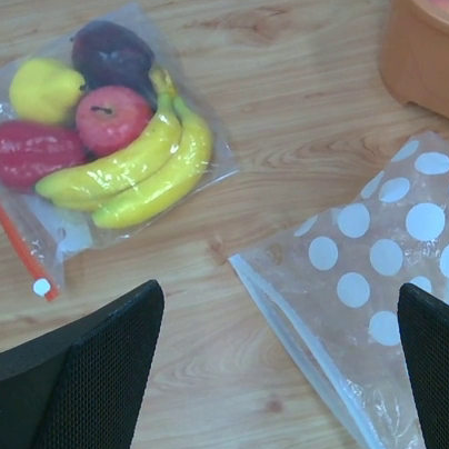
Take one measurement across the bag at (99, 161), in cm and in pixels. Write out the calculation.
Physical size ≈ 21.8 cm
Edges: (34, 54), (140, 228)
Apparent size = √((140 - 34)² + (228 - 54)²) = 204 px
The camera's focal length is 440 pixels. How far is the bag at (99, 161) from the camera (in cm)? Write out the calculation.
Distance = focal length × physical size / apparent size = 440 × 21.8 / 204 = 47.0 cm
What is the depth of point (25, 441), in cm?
7.0
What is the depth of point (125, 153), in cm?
41.9
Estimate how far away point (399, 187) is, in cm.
34.4
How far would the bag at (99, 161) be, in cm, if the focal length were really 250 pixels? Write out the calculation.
Distance = focal length × physical size / apparent size = 250 × 21.8 / 204 = 26.7 cm
